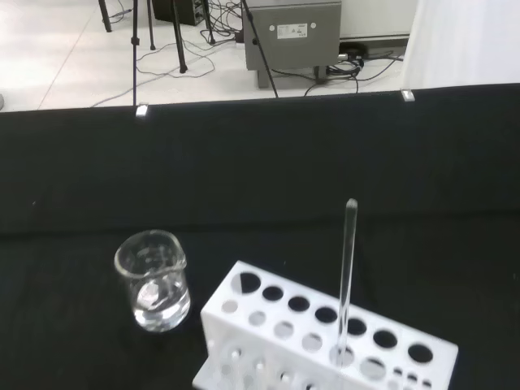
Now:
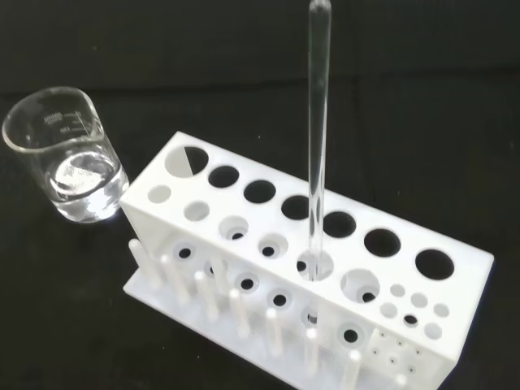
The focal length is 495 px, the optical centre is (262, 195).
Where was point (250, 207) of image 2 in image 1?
[294, 315]
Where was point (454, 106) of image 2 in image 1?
[426, 242]
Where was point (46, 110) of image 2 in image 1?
[139, 248]
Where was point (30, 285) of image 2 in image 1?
[120, 380]
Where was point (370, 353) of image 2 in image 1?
out of view
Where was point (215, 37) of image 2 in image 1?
[245, 189]
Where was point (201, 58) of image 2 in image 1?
[235, 205]
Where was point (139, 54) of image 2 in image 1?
[188, 201]
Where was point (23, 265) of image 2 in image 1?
[113, 364]
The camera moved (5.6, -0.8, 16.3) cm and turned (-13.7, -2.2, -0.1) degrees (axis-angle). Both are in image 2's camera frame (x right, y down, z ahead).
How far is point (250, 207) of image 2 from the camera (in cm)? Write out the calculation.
Same point in image 1: (294, 315)
Lens distortion: small
With the camera's turn undone = (294, 315) rotated by (13.7, 2.2, 0.1) degrees = (312, 195)
Disparity in x = 312 - 250 = 62 px
Pixels from centre = 312 - 262 = 50 px
Depth = (focal length × move right - pixels from centre × move ahead) / disparity = (495 × 5.6 - 50 × 16.3) / 62 = (2772 - 815) / 62 = 1957 / 62 = 31.6 cm
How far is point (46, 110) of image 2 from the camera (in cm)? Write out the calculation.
Same point in image 1: (139, 248)
Lens distortion: small
With the camera's turn undone = (139, 248) rotated by (13.7, 2.2, 0.1) degrees = (159, 129)
Disparity in x = 159 - 46 = 113 px
Pixels from centre = 159 - 262 = -103 px
Depth = (focal length × move right - pixels from centre × move ahead) / disparity = (495 × 5.6 - (-103) × 16.3) / 113 = (2772 - (-1678.9)) / 113 = 4450.9 / 113 = 39.4 cm
